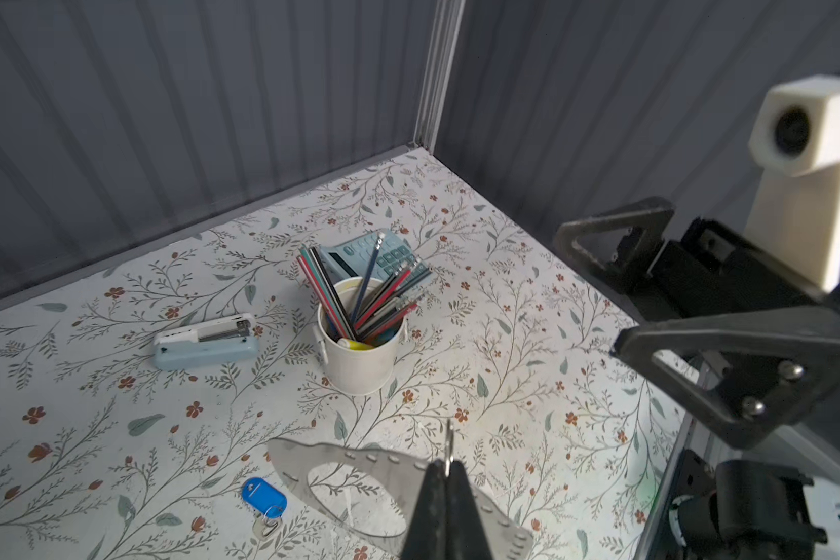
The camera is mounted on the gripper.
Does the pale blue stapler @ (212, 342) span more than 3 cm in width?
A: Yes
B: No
A
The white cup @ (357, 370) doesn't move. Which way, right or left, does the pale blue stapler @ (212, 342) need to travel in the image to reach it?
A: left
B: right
B
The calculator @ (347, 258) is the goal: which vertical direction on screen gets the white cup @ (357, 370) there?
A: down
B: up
B
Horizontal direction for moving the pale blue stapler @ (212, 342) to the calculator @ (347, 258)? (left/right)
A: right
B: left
A
